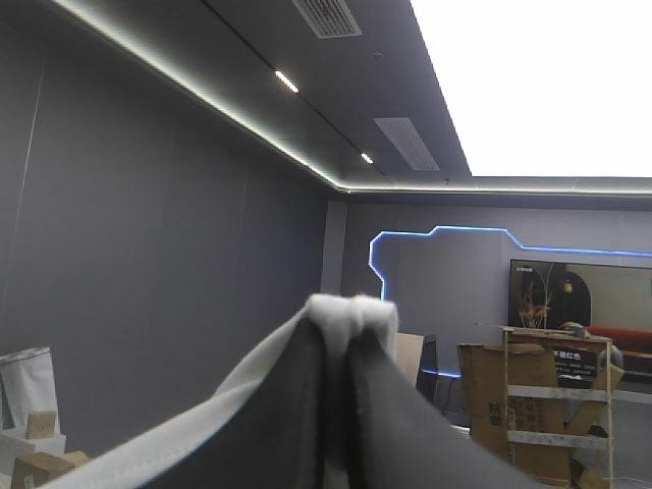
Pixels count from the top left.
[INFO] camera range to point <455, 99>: 3.21 metres.
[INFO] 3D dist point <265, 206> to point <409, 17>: 3.03 metres.
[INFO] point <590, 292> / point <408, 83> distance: 3.65 metres.
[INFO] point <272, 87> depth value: 3.48 metres.
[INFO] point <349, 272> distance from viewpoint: 6.70 metres.
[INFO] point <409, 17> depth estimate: 2.45 metres.
